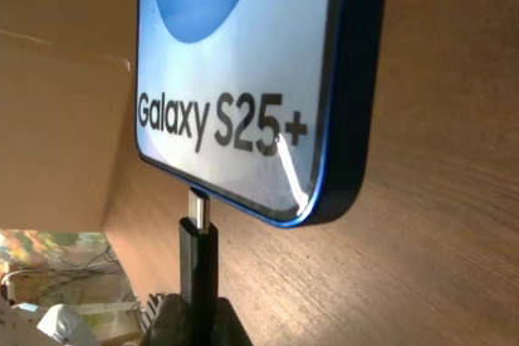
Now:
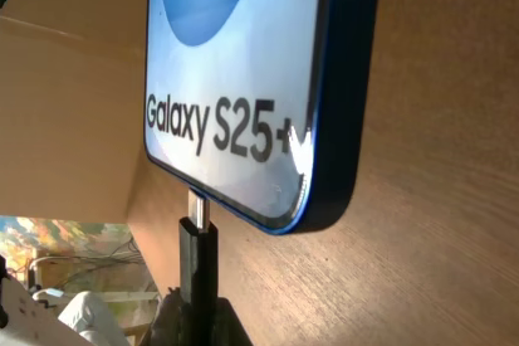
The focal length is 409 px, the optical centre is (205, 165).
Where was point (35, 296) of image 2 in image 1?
[12, 309]
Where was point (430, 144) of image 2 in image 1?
[405, 140]
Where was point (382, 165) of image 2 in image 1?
hidden
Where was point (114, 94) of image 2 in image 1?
[89, 101]
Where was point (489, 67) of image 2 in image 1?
[458, 65]
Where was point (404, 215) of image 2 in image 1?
[382, 210]
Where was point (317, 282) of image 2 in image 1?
[299, 280]
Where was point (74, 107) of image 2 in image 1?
[48, 114]
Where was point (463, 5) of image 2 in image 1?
[431, 7]
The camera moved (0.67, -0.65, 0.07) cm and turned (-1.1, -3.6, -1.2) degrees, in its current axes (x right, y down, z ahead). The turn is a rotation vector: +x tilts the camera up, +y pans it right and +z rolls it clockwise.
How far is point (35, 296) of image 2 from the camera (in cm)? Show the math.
In image 1: (12, 309)
Lens distortion: small
Corrected for the turn = (12, 309) rotated by (1.1, 3.6, 1.2) degrees = (41, 293)
Disparity in x = 41 − 35 = 6 px, too small to triangulate
Estimated depth ≈ 218.4 cm
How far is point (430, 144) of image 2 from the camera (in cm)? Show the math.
In image 1: (405, 140)
Lens distortion: small
Corrected for the turn = (405, 140) rotated by (1.1, 3.6, 1.2) degrees = (439, 136)
Disparity in x = 439 − 430 = 9 px, too small to triangulate
Estimated depth ≈ 31.0 cm
